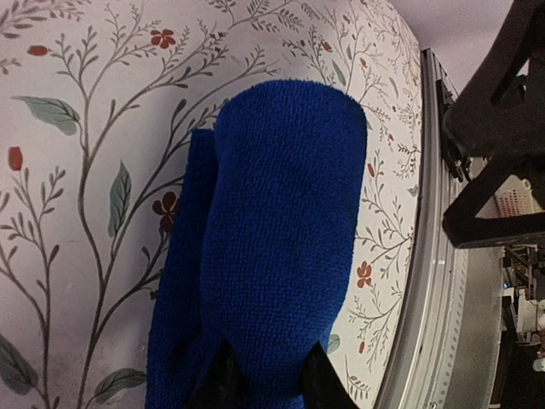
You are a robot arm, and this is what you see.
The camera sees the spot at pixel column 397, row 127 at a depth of 0.261 metres.
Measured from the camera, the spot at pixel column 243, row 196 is 0.078 metres away.
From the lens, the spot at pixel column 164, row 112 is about 0.119 metres away.
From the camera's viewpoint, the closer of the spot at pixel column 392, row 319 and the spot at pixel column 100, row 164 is the spot at pixel column 100, row 164.
